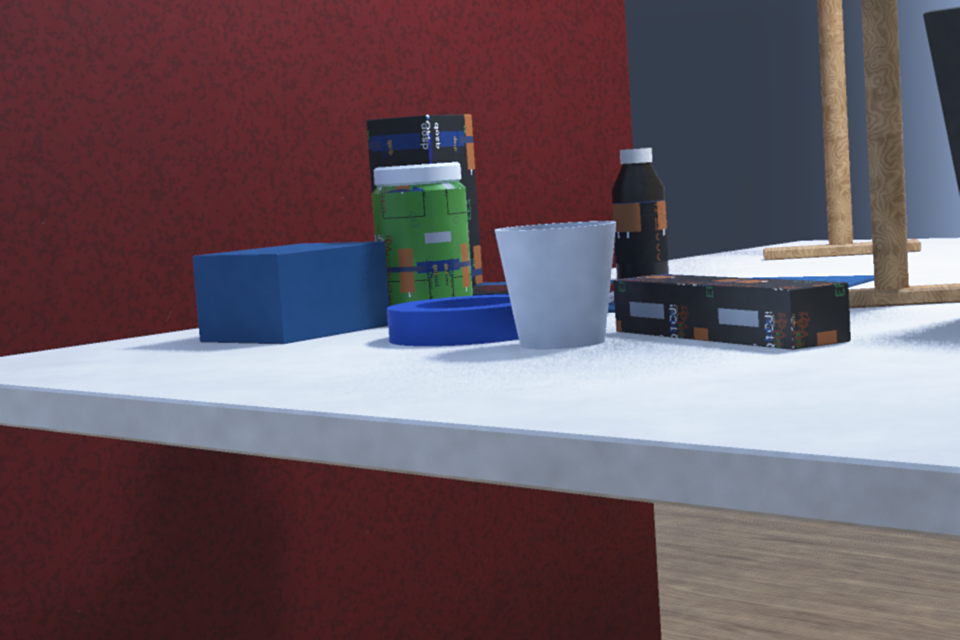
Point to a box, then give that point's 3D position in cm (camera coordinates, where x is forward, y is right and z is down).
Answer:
(735, 310), at (104.3, 15.8, -0.6)

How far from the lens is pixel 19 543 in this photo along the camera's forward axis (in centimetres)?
159.3

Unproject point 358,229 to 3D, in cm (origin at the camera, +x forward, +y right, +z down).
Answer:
(189.1, -13.6, -10.2)

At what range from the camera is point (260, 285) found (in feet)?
4.07

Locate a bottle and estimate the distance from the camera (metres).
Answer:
(639, 217), 1.578 metres

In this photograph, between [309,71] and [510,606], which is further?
[510,606]

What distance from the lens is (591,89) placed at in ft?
7.13

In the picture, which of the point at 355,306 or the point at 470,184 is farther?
the point at 470,184

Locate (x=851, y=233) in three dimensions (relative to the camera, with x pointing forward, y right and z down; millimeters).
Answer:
(1748, 386, -90)

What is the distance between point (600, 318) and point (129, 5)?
0.78m

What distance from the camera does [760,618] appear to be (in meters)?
2.90

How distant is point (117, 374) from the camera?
111.0 centimetres

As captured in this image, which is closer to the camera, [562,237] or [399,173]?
[562,237]

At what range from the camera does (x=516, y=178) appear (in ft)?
6.81

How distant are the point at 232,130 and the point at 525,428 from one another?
1.05m

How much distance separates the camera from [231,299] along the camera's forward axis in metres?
1.26

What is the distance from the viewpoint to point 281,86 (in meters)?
1.81

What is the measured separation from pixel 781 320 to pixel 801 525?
2660mm

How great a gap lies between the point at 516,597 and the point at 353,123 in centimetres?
62.9
